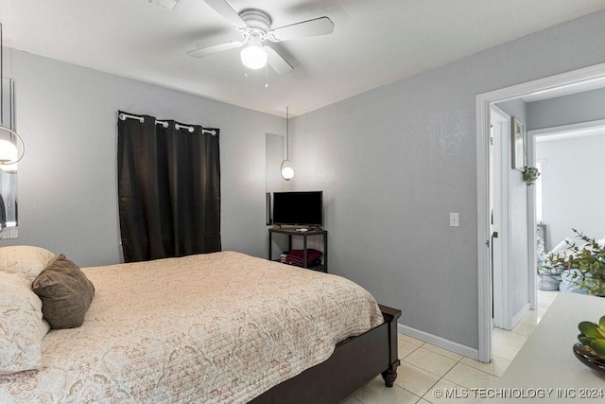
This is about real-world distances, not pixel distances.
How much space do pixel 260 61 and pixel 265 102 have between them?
1780mm

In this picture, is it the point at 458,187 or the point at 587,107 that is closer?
the point at 458,187

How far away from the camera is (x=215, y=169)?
3.49 metres

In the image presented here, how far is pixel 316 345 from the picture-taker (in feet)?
5.28

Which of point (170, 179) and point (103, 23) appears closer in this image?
point (103, 23)

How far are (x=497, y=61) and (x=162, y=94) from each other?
3.11 m

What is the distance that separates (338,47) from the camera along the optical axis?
2.36m

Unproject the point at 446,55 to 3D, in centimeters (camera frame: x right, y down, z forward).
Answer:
(120, -122, 249)

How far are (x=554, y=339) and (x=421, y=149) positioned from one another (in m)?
2.00

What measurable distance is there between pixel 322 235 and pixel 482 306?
73.2 inches

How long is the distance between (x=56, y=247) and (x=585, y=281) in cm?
338

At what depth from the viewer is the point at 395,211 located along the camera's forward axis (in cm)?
302

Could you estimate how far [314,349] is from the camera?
1595 mm

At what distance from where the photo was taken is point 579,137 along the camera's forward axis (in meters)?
4.94

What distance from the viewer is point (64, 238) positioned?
2.58m

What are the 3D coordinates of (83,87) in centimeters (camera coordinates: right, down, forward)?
(-196, -102, 267)

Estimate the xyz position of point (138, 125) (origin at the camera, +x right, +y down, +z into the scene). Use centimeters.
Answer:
(-161, -75, 292)

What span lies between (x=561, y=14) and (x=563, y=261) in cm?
190

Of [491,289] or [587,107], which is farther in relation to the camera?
[587,107]

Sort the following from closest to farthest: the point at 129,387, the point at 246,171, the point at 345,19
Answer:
the point at 129,387, the point at 345,19, the point at 246,171

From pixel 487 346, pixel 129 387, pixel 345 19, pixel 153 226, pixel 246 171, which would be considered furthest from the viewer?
pixel 246 171

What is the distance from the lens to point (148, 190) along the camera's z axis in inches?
116

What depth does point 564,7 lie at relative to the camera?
6.11 ft
